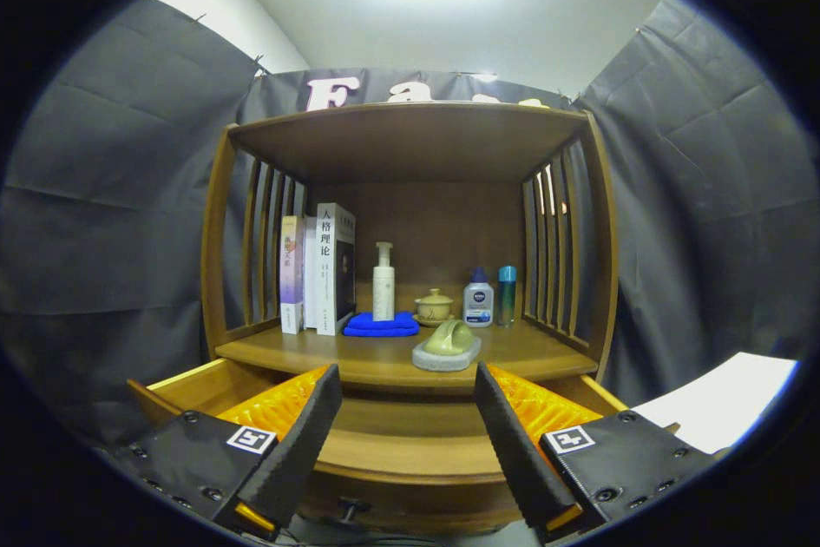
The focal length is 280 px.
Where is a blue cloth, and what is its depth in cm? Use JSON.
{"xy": [362, 326], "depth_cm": 48.3}
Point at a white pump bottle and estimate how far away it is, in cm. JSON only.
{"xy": [382, 273], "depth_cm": 55.2}
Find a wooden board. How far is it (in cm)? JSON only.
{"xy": [393, 142], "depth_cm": 43.4}
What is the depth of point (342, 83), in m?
1.233
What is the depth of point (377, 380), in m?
0.302
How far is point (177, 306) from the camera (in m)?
0.667
